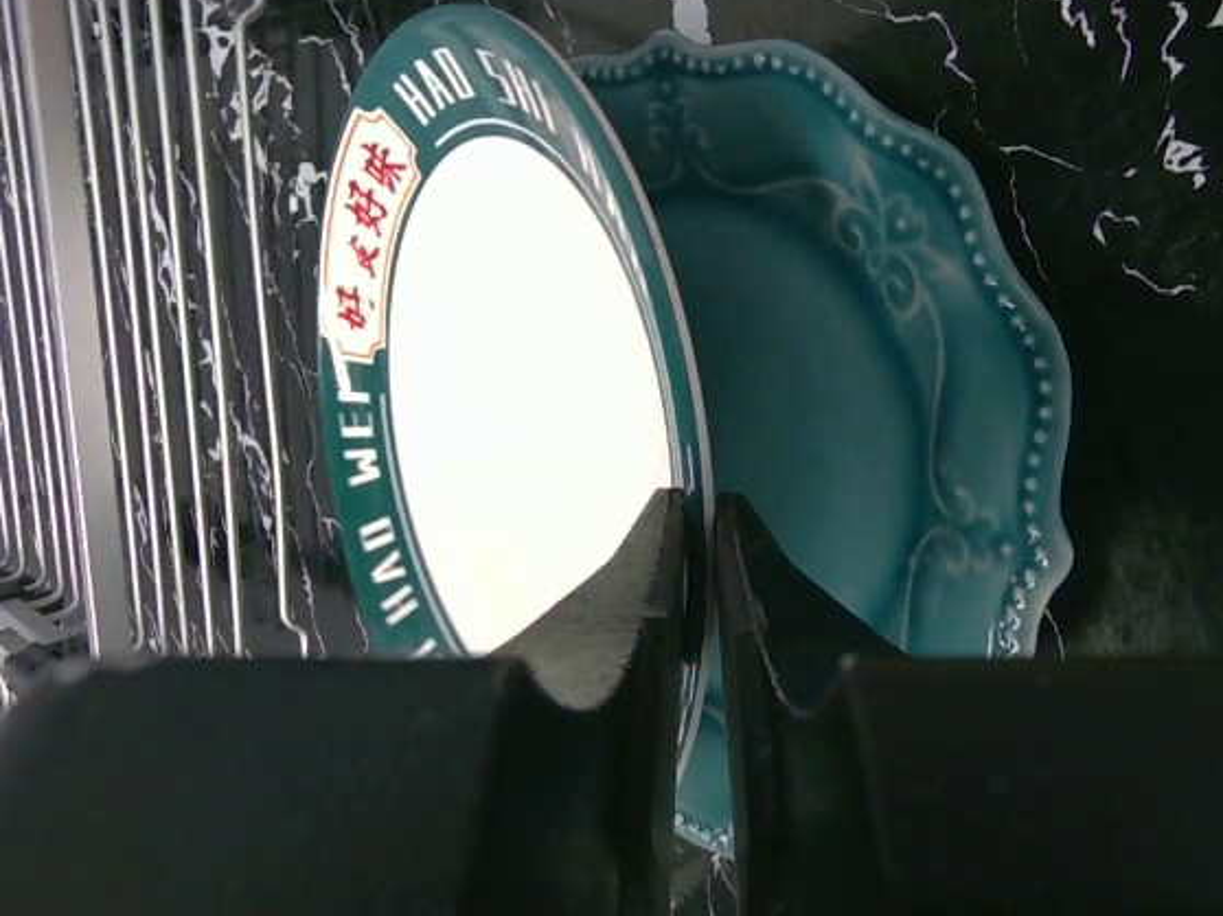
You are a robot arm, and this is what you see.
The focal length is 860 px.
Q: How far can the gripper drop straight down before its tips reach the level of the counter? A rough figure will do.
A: 7 cm.
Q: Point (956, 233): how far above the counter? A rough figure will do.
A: 2 cm.
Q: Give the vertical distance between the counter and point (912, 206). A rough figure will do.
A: 2 cm.
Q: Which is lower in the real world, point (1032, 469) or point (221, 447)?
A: Point (221, 447).
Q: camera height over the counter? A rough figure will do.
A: 19 cm.
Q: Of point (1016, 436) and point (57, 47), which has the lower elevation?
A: Point (1016, 436).
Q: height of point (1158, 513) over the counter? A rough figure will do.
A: 0 cm.
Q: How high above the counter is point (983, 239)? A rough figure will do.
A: 2 cm.
